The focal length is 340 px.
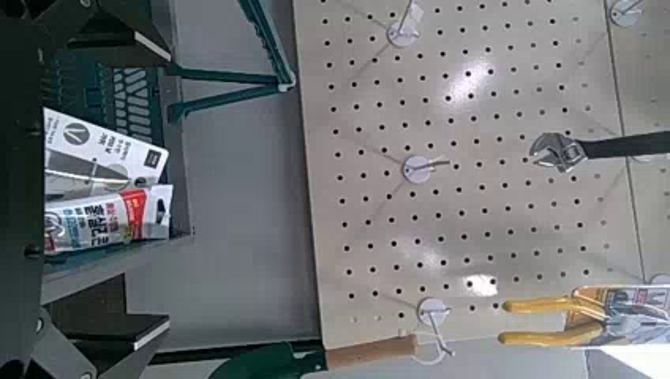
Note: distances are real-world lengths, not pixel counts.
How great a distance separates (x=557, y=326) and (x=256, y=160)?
431mm

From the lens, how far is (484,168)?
0.42 metres

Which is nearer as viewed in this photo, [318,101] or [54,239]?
[54,239]

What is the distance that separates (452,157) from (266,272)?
11.02 inches

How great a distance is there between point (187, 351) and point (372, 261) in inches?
10.56

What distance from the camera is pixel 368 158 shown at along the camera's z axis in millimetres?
424

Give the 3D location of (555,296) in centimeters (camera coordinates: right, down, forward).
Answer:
(26.6, 12.8, 41.2)

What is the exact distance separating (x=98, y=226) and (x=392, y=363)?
364mm

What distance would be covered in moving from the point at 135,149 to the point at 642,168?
56.7 centimetres

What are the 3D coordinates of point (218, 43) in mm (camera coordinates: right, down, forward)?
(-161, -204, 465)

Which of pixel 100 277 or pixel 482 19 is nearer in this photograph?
pixel 100 277

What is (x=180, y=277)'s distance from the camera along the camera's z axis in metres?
0.45

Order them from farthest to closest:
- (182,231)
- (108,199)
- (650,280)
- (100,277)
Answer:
(650,280) > (182,231) > (108,199) > (100,277)

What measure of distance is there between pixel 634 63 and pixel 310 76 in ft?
1.33

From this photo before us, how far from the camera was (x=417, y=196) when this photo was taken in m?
0.42

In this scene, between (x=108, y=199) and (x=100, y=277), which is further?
(x=108, y=199)

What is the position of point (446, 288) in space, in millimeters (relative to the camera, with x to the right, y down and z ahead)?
(134, 118, 416)

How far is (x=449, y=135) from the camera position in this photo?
424 millimetres

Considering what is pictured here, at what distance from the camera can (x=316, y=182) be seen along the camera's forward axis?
16.69 inches

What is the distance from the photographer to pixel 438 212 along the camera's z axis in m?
0.42

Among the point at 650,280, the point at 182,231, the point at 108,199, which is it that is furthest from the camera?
the point at 650,280

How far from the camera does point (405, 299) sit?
0.41 m

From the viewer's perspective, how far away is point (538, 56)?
1.404 feet
